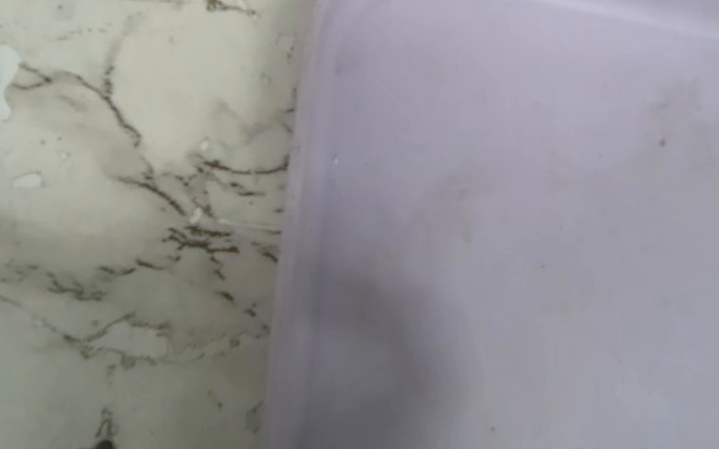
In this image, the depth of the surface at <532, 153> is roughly 140 mm.
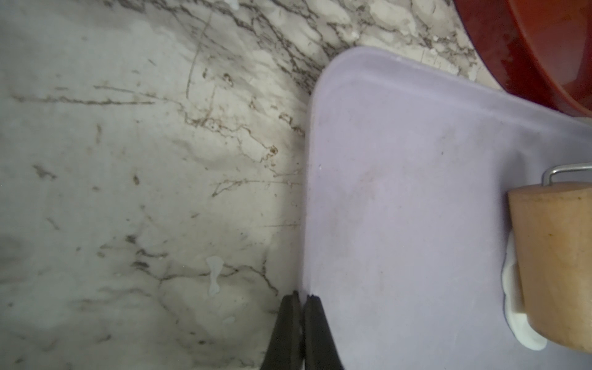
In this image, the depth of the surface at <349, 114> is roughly 107 mm.
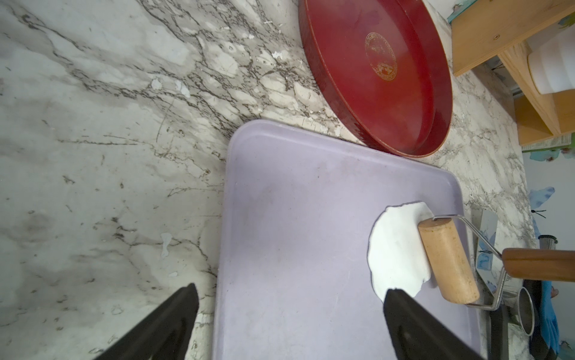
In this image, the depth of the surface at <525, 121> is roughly 577 mm.
